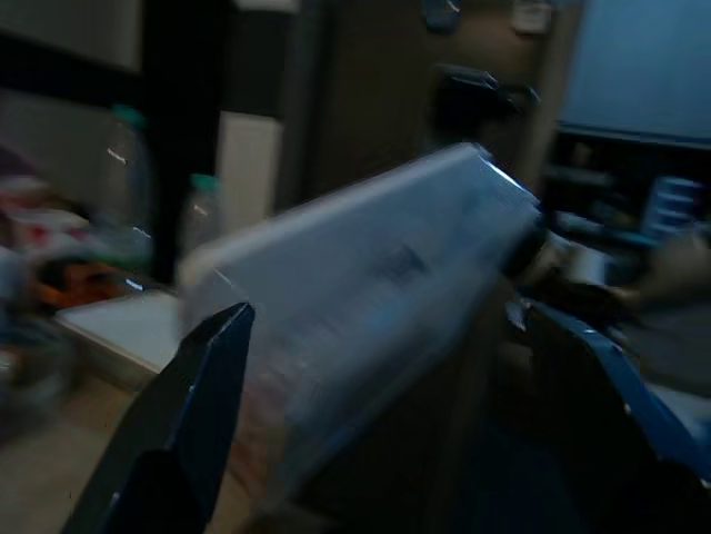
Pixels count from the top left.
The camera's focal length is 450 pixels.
Q: what depth is the surface at <38, 261> at
A: 22.0 in
Q: From where this photo was taken, how far away is the surface at <147, 414>?
A: 2.7 in
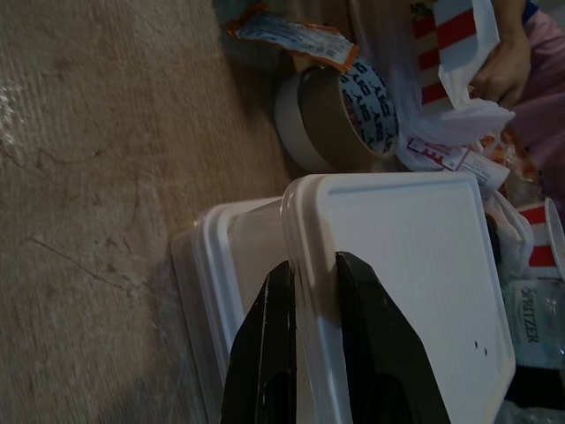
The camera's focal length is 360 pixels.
Q: what depth is the surface at <123, 299> at
A: 6.5 in
Q: From where this photo was taken, how far away is the surface at <249, 375>?
A: 2.7 in
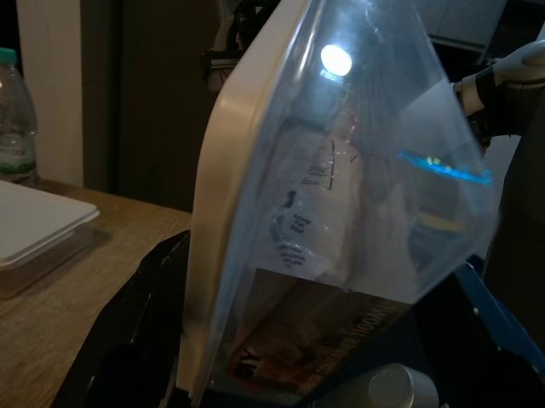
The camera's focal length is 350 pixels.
Q: what depth is the surface at <61, 351> at
A: 11.8 in
Q: From where this photo was taken, how far away is the surface at <60, 51>?
A: 30.4 in
